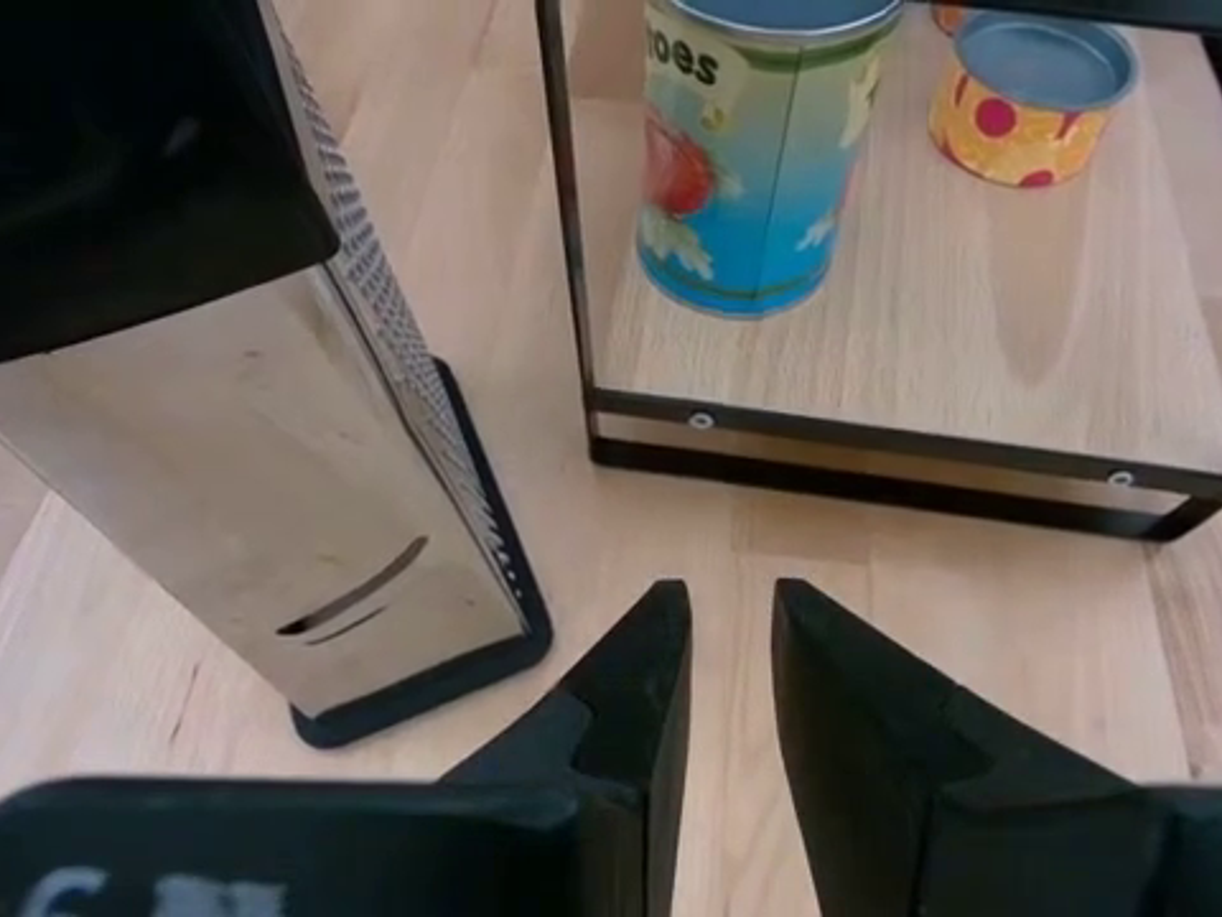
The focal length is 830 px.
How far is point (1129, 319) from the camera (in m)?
0.273
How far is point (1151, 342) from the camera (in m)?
0.268
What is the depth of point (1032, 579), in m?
0.273
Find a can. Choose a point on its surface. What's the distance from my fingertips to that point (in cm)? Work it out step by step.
Where the fingertips would meet: at (725, 611), depth ≈ 11.0 cm
Can: at (762, 64), depth ≈ 18.8 cm
Forward = object depth - fingertip depth = 18.8 - 11.0 = 7.8 cm
Right of the fingertips ≈ 1.6 cm
Down from the fingertips ≈ -11.1 cm
Straight-line distance = √(forward² + right² + down²) = √(7.8² + 1.6² + (-11.1)²) = 13.7 cm
